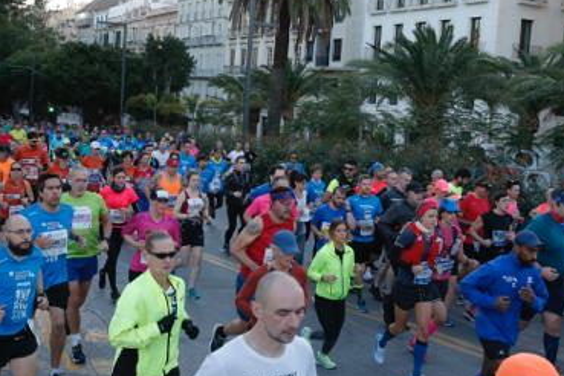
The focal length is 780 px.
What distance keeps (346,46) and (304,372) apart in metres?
50.4

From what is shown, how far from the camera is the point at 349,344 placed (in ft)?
28.3

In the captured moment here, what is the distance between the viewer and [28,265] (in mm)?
5398

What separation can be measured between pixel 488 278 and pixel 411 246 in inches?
47.9

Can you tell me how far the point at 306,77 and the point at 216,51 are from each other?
40.9m

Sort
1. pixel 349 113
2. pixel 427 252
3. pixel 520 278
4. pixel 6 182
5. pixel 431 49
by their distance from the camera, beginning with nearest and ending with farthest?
pixel 520 278, pixel 427 252, pixel 6 182, pixel 431 49, pixel 349 113

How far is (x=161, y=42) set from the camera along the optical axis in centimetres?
5948

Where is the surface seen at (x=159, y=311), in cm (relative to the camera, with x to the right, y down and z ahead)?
(-73, 74, 470)

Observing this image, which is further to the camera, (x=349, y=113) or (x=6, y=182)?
(x=349, y=113)

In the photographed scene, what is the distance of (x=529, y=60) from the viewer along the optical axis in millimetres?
30673

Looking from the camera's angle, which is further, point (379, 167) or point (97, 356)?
point (379, 167)

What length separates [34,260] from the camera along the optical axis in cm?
547

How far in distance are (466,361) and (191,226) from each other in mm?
4027

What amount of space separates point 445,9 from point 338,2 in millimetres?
17126

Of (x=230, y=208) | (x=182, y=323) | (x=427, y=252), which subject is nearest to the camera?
(x=182, y=323)

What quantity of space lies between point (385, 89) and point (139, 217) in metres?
18.2

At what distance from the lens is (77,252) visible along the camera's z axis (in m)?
7.28

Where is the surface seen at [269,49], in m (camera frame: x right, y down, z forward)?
(-1.00, -11.26, 63.33)

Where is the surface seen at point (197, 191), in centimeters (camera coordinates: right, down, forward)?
(-112, 5, 1043)

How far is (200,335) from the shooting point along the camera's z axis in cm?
846

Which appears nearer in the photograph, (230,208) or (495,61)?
(230,208)

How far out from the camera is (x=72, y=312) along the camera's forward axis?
7.21m

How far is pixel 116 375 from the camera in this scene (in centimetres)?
473
